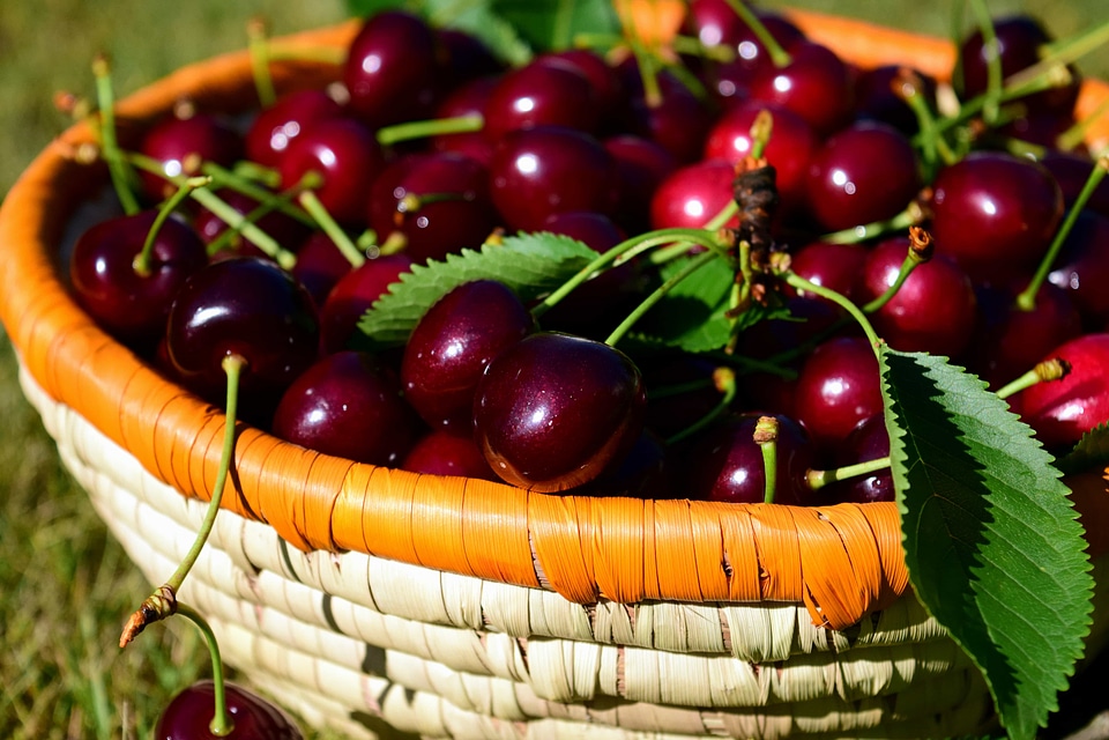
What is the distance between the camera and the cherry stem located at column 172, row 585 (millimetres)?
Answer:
226 millimetres.
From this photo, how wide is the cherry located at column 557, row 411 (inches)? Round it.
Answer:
1 inch.
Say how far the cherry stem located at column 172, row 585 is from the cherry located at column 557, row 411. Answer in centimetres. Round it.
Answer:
6 centimetres.
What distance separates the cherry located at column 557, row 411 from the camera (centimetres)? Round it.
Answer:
23 centimetres.
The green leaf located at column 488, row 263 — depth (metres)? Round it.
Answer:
0.26 metres.
